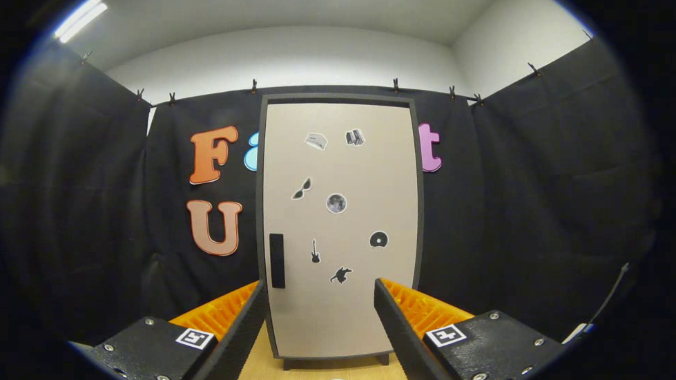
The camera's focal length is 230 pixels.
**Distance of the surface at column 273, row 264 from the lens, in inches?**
17.2 inches.

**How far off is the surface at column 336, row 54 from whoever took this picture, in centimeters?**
155.2 centimeters.

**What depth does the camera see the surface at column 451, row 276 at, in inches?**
40.1 inches.

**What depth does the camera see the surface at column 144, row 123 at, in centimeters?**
88.6 centimeters.

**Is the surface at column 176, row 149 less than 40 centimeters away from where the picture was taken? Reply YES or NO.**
NO.

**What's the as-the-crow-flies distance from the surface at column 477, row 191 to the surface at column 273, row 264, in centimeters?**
111.1 centimeters.

